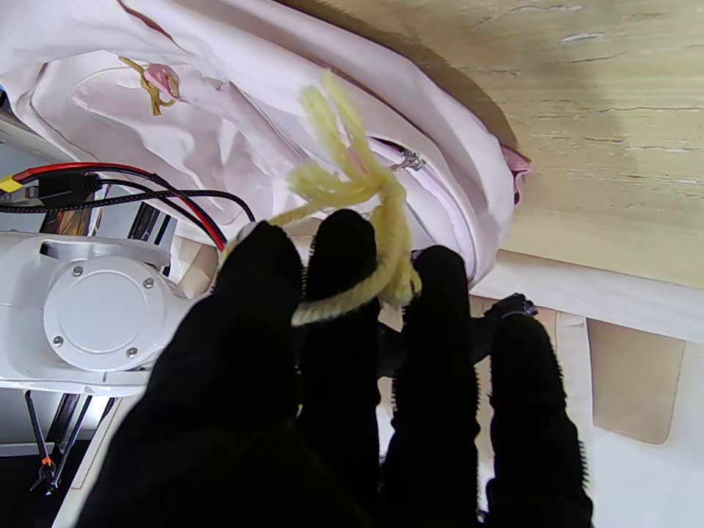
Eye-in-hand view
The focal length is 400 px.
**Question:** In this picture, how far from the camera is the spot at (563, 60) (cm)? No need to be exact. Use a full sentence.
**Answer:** From the lens, the spot at (563, 60) is about 21 centimetres away.

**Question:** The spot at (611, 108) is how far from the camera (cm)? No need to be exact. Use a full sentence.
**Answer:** The z-distance from the camera to the spot at (611, 108) is 23 centimetres.

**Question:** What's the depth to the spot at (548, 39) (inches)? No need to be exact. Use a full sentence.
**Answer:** In camera coordinates, the spot at (548, 39) has a depth of 8 inches.

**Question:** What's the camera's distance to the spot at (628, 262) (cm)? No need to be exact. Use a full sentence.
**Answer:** The distance from the camera to the spot at (628, 262) is 44 centimetres.

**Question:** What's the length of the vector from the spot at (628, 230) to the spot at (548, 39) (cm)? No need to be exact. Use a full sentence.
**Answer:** The spot at (628, 230) and the spot at (548, 39) sit about 24 centimetres from each other.

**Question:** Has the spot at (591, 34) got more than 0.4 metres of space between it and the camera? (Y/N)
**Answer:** N

